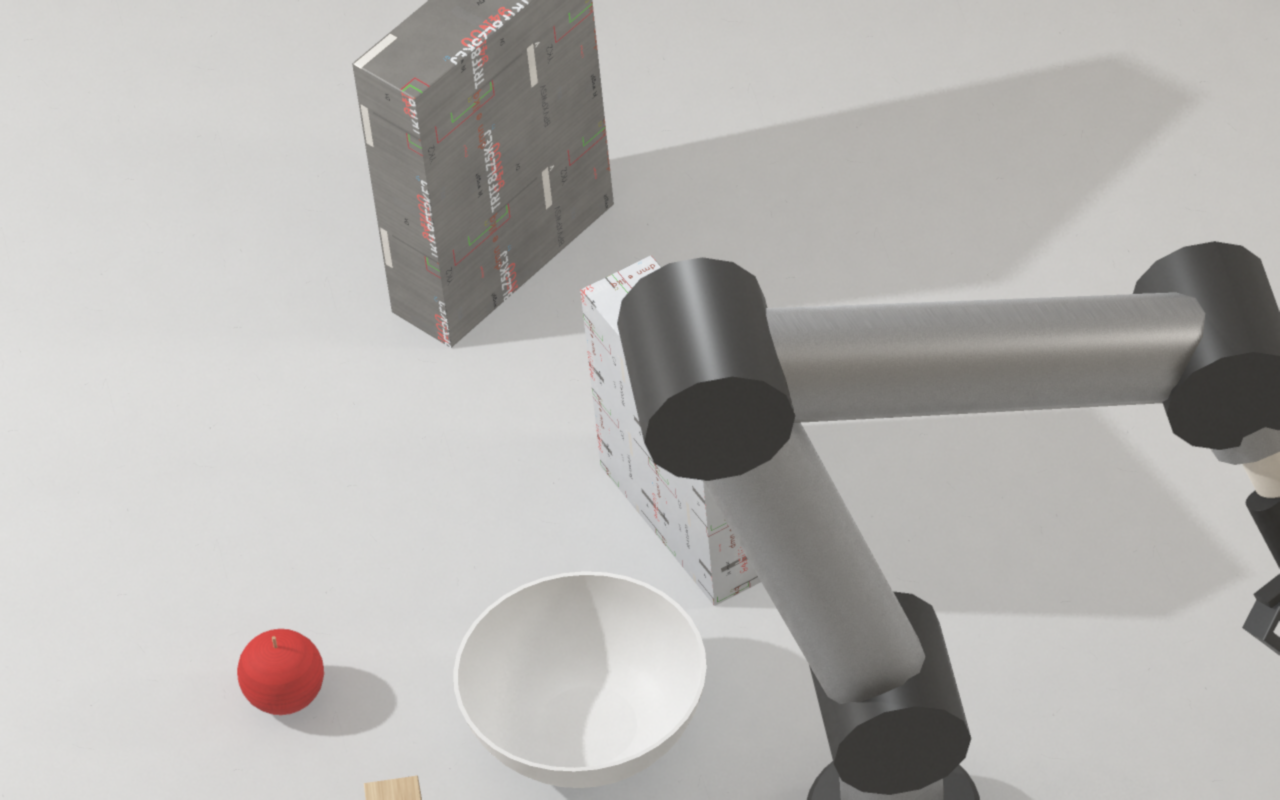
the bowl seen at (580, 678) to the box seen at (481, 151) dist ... 0.40 metres
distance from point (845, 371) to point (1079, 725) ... 0.52 metres
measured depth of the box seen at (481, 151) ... 3.41 metres
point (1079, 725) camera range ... 3.23 metres
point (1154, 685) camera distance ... 3.25 metres
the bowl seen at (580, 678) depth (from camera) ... 3.28 metres
